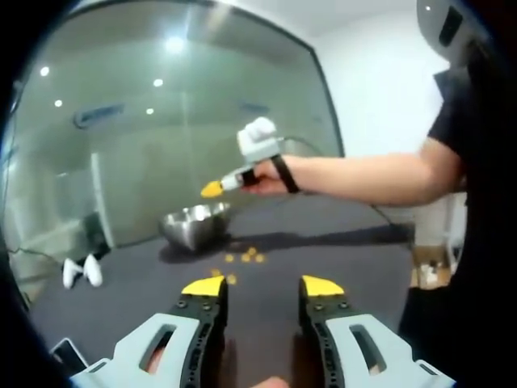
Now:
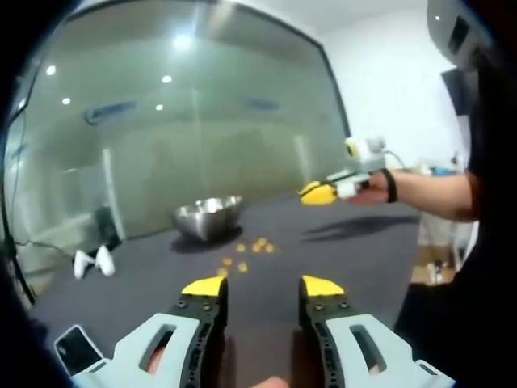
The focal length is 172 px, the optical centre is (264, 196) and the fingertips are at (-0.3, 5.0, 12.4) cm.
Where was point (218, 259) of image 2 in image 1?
[207, 268]
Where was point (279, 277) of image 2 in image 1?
[274, 282]
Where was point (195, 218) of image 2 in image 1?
[182, 227]
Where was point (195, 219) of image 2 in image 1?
[182, 228]
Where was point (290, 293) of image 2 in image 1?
[287, 296]
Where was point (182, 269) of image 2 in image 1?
[170, 279]
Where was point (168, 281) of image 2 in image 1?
[158, 290]
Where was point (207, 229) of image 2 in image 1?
[194, 238]
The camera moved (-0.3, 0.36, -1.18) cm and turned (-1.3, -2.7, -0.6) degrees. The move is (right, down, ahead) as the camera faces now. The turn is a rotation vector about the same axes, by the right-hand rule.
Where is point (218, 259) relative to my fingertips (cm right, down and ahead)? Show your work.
Same point in image 1: (207, 268)
Lens distortion: small
Without the rotation = (207, 268) rotated by (1.3, 2.7, 0.6) degrees = (216, 262)
Parallax in y = 262 - 259 = 3 px, too small to triangulate
Estimated depth ≈ 31.4 cm
Right of the camera ≈ -9.0 cm
Down from the camera ≈ 12.2 cm
From the fingertips = (right, down, depth) - fingertips = (-9.0, 12.2, 31.4) - (-0.3, 5.0, 12.4) = (-8.7, 7.2, 19.0) cm
Is that point where the fingertips would close? no
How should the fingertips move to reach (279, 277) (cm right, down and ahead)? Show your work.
Same point in image 1: (274, 282)
Lens distortion: small
Without the rotation = (274, 282) rotated by (1.3, 2.7, 0.6) degrees = (281, 278)
Parallax in x = 281 - 279 = 2 px, too small to triangulate
Estimated depth ≈ 23.0 cm
Right of the camera ≈ 2.3 cm
Down from the camera ≈ 11.8 cm
From the fingertips = (right, down, depth) - fingertips = (2.3, 11.8, 23.0) - (-0.3, 5.0, 12.4) = (2.6, 6.8, 10.6) cm
Is that point where the fingertips would close? no
